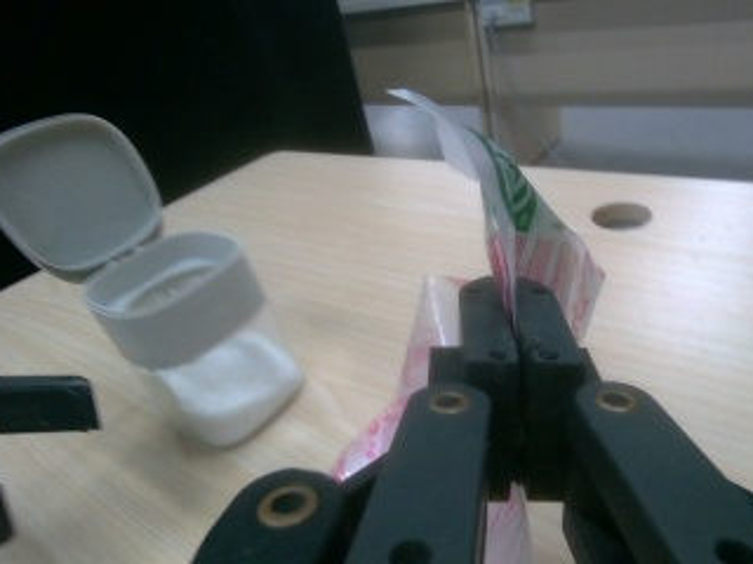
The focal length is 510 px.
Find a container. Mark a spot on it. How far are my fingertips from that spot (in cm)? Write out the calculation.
Where the fingertips would meet: pixel (493, 312), depth: about 11.2 cm
Container: pixel (64, 186), depth: about 27.3 cm
Ahead = object depth - fingertip depth = 27.3 - 11.2 = 16.1 cm
Right of the fingertips: about -21.8 cm
Down from the fingertips: about -5.8 cm
Distance = sqrt(ahead^2 + right^2 + down^2) = sqrt(16.1^2 + (-21.8)^2 + (-5.8)^2) = 27.7 cm
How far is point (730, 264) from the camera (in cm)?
35.9
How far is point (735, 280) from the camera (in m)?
0.343
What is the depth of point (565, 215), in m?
0.457
